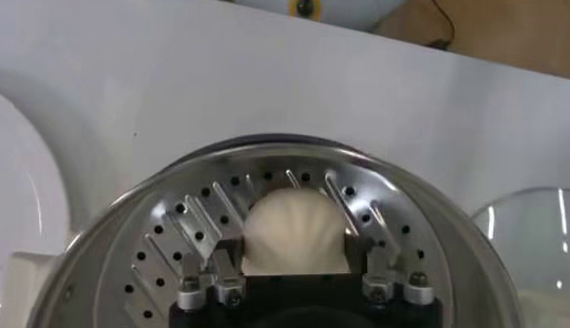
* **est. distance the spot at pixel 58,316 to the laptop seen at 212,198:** laptop not visible
